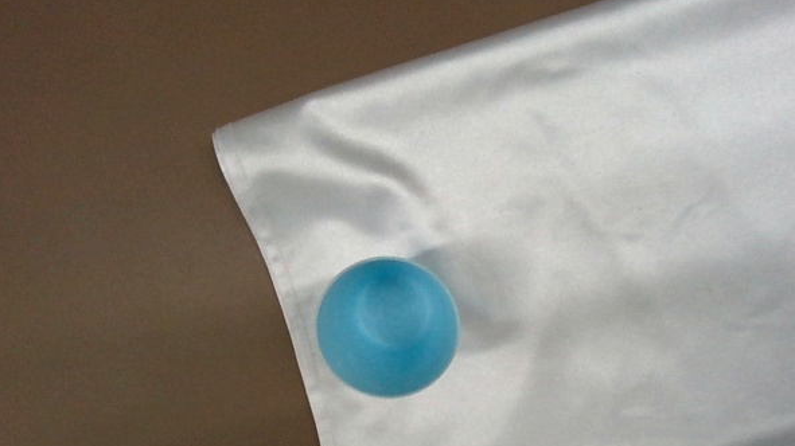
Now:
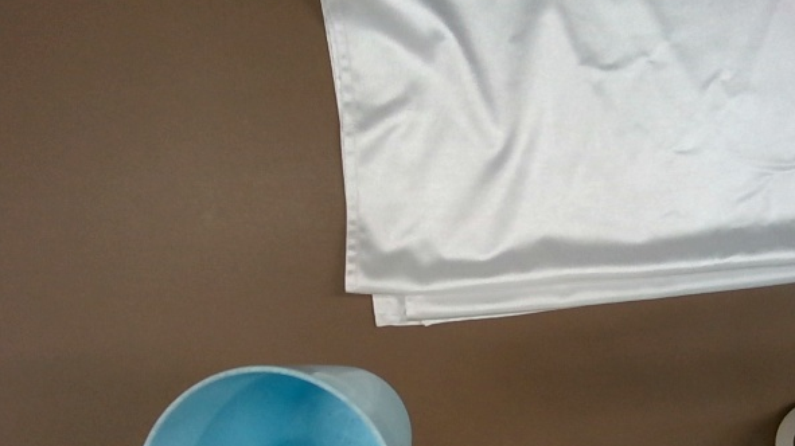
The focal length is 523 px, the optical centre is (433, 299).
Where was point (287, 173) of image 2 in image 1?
[241, 423]
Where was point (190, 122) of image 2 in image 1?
[109, 379]
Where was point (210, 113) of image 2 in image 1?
[131, 364]
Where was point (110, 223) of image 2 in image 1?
out of view
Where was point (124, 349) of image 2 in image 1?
out of view
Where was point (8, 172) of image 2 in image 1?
out of view
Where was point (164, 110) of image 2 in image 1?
[75, 369]
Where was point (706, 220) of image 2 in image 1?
out of view
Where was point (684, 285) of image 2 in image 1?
out of view
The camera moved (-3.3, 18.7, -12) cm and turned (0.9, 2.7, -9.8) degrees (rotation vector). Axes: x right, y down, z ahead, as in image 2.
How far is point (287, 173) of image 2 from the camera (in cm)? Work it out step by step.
In image 1: (241, 423)
Lens distortion: small
Corrected for the turn = (241, 423) rotated by (-0.9, -2.7, 9.8) degrees = (192, 397)
Parallax in y = 397 - 173 = 224 px
Pixels from centre = 397 - 299 = 98 px
Depth = (focal length * move down - pixels from centre * move ahead) / parallax = (523 * 18.7 - 98 * (-12)) / 224 = (9780.1 - (-1176)) / 224 = 10956.1 / 224 = 48.9 cm
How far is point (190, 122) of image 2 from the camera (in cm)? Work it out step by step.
In image 1: (109, 379)
Lens distortion: small
Corrected for the turn = (109, 379) rotated by (-0.9, -2.7, 9.8) degrees = (63, 330)
Parallax in y = 330 - 122 = 208 px
Pixels from centre = 330 - 299 = 31 px
Depth = (focal length * move down - pixels from centre * move ahead) / parallax = (523 * 18.7 - 31 * (-12)) / 208 = (9780.1 - (-372)) / 208 = 10152.1 / 208 = 48.8 cm
